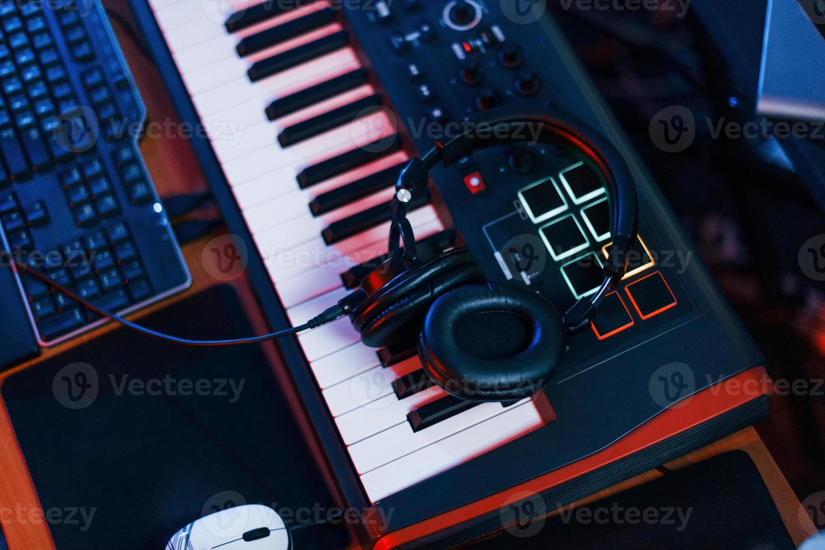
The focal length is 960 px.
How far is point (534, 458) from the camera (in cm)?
68.6
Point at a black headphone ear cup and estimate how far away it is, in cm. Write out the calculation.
Pixel: (491, 342)
Opposite edges: (418, 344), (565, 339)
Span in pixels = √((565 - 418)² + (344 - 339)²) = 147 px
True span ≈ 9.9 cm
Distance from the camera = focal length × true span / span in pixels = 960 × 9.9 / 147 = 64.7 cm
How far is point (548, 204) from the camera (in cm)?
73.2
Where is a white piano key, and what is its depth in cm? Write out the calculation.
Pixel: (449, 452)
Opposite edges: (365, 490), (537, 412)
Span in pixels = √((537 - 365)² + (490 - 412)²) = 189 px
True span ≈ 13.8 cm
Distance from the camera = focal length × true span / span in pixels = 960 × 13.8 / 189 = 70.1 cm
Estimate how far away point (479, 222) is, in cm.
73.4
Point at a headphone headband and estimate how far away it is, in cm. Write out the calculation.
Pixel: (548, 133)
Opposite edges: (412, 160), (637, 214)
Span in pixels = √((637 - 412)² + (214 - 160)²) = 231 px
True span ≈ 16.6 cm
Distance from the camera = focal length × true span / span in pixels = 960 × 16.6 / 231 = 69.0 cm
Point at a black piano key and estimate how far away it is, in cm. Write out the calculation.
Pixel: (375, 262)
Opposite edges: (344, 282), (454, 233)
Span in pixels = √((454 - 344)² + (282 - 233)²) = 120 px
True span ≈ 9.4 cm
Distance from the camera = focal length × true span / span in pixels = 960 × 9.4 / 120 = 75.2 cm
